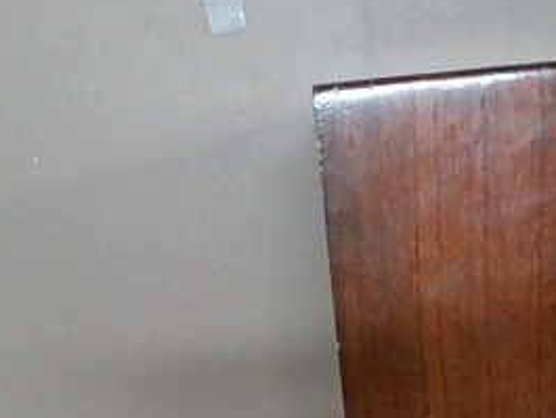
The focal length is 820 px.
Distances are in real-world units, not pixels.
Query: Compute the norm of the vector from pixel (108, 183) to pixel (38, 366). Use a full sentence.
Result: The vector from pixel (108, 183) to pixel (38, 366) has a length of 141 mm.
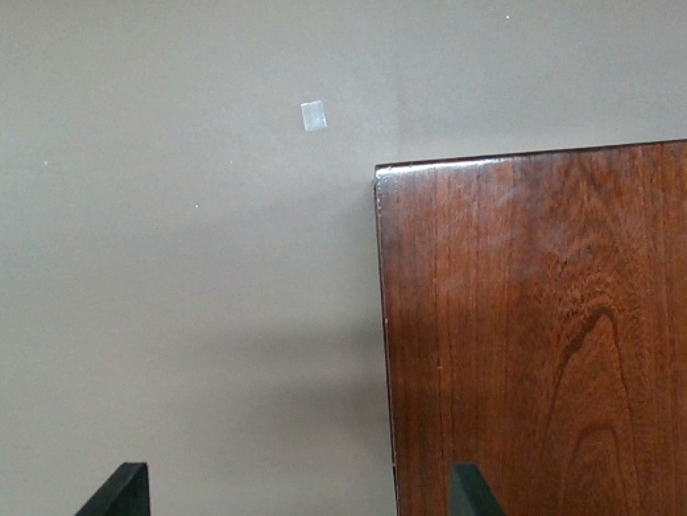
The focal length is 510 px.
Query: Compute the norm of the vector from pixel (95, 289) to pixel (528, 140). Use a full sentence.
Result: The vector from pixel (95, 289) to pixel (528, 140) has a length of 522 mm.
